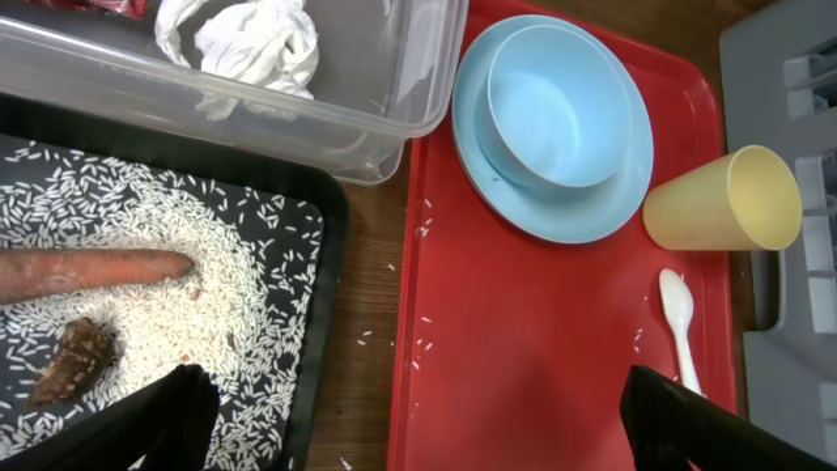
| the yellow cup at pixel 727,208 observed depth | 0.29 m. |
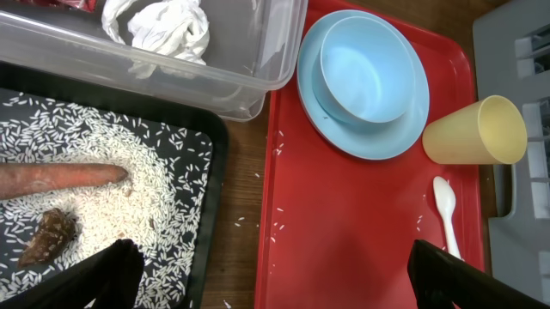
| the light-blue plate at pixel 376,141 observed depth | 0.34 m. |
